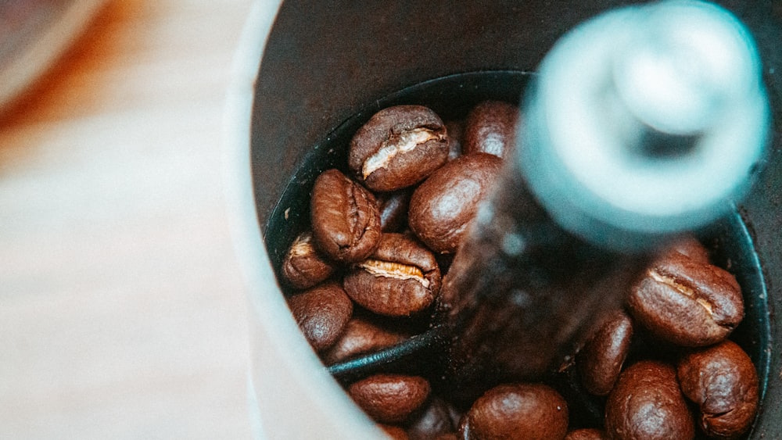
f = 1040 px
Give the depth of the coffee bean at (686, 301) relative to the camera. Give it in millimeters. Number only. 99
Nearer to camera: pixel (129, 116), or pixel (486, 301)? pixel (486, 301)
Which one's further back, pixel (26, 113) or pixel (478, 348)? pixel (26, 113)
